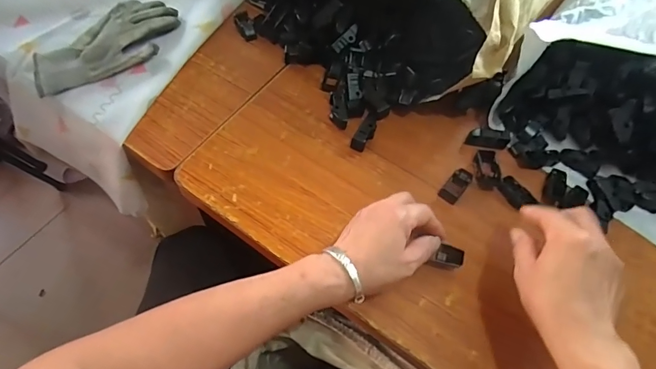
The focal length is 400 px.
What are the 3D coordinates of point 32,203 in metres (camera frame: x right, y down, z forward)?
(-0.797, 0.051, 1.039)

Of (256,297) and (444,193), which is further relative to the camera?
(444,193)

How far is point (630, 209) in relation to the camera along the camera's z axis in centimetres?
50.0

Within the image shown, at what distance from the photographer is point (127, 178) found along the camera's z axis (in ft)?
1.735

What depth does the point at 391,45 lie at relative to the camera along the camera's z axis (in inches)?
21.09

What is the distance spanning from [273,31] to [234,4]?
94 mm

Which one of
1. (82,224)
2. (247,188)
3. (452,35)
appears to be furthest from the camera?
(82,224)

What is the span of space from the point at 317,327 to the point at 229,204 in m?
0.212

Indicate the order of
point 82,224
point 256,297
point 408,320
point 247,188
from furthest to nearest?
point 82,224
point 247,188
point 408,320
point 256,297

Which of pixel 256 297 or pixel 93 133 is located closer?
pixel 256 297

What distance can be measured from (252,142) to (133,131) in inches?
5.98

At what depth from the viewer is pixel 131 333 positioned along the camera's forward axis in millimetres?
293

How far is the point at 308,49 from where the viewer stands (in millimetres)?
537

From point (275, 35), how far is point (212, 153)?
0.218 meters

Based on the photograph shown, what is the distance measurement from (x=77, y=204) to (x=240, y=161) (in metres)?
0.811

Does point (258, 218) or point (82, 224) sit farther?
point (82, 224)

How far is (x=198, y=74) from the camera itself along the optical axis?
0.551 m

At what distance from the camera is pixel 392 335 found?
41.2cm

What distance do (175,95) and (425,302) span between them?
0.402 meters

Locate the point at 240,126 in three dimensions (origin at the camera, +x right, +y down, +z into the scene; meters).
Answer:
(-0.115, -0.076, 0.518)

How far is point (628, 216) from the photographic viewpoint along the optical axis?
1.628 ft

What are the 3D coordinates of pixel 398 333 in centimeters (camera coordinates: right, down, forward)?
(6.8, 14.7, 41.2)

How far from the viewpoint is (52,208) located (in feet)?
3.436
